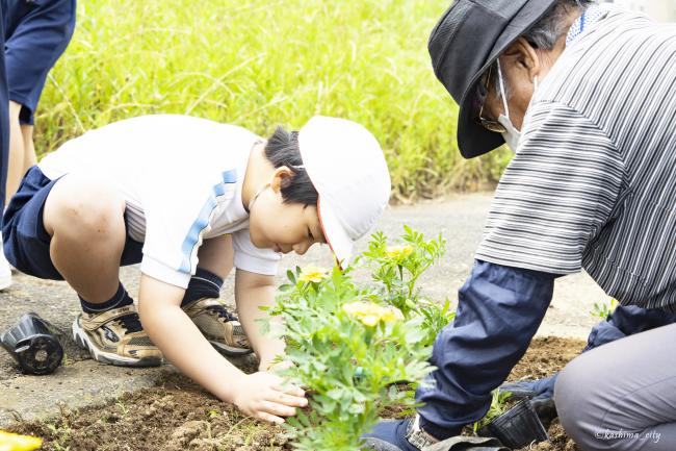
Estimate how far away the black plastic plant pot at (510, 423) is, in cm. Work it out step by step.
Edge pixels: (480, 435), (531, 401)
True span ≈ 9.8 cm
Apparent span = √((531 − 480)² + (435 − 401)²) = 61 px
Focal length ≈ 1470 px
Depth = focal length × true span / apparent span = 1470 × 9.8 / 61 = 236.2 cm
